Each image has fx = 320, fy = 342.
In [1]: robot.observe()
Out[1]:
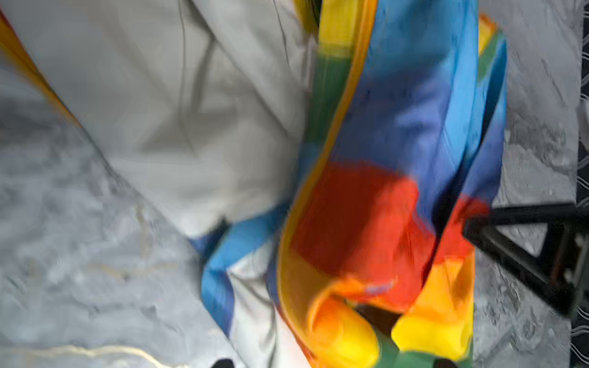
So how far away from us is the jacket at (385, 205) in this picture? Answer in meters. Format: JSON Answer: {"estimate_m": 0.151}
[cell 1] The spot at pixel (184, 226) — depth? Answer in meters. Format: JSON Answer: {"estimate_m": 0.207}
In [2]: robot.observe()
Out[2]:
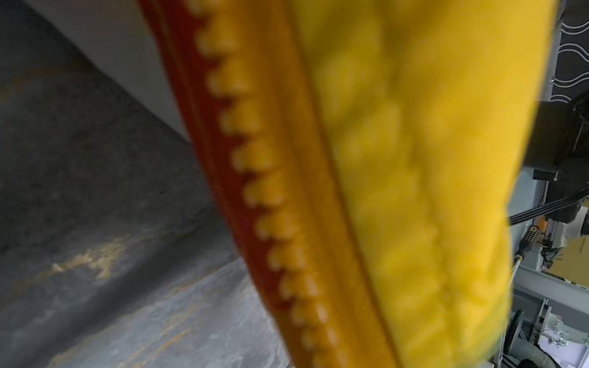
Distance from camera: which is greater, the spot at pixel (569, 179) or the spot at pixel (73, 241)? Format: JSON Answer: {"estimate": "spot at pixel (569, 179)"}
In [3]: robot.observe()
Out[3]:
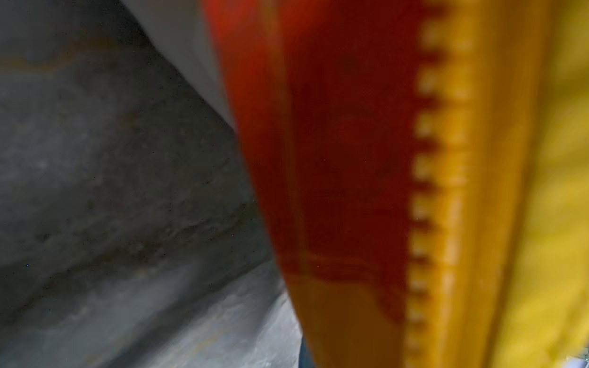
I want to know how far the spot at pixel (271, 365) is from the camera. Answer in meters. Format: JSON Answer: {"estimate_m": 0.140}
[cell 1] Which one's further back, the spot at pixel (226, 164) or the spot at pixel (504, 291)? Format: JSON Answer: {"estimate": "spot at pixel (504, 291)"}
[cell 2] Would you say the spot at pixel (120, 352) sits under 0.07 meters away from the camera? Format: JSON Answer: {"estimate": false}
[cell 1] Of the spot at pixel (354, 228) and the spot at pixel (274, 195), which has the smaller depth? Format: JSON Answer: {"estimate": "spot at pixel (354, 228)"}
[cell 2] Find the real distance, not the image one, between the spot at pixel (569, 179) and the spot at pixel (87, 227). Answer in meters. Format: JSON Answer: {"estimate_m": 0.334}
